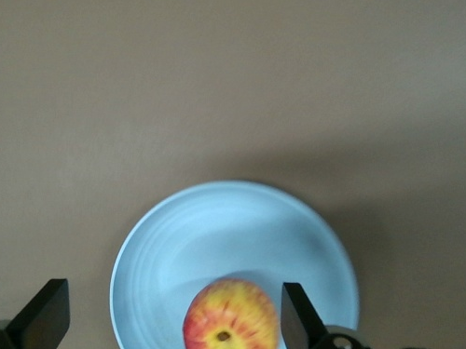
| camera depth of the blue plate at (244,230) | 0.307 m |
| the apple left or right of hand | Right |
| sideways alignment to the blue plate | 0.049 m right |
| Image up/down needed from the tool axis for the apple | Down |
